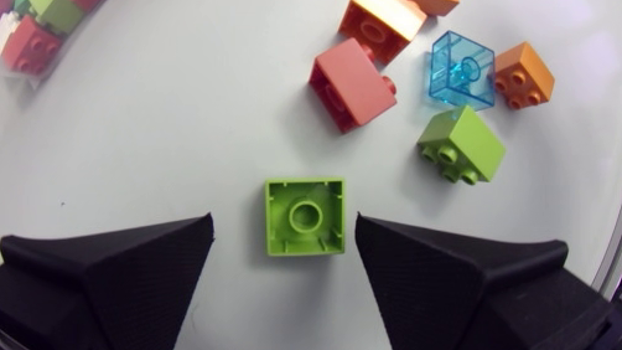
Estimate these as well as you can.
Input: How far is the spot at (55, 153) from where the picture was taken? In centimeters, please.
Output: Estimated at 11.8 centimetres.
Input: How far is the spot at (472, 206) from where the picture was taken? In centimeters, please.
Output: Estimated at 14.2 centimetres.
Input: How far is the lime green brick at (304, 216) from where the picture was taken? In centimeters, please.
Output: Estimated at 12.2 centimetres.
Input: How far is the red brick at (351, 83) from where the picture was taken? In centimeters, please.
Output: Estimated at 10.1 centimetres.
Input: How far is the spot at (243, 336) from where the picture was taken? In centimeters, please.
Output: Estimated at 13.4 centimetres.
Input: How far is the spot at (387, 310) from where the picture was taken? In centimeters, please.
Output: Estimated at 8.4 centimetres.
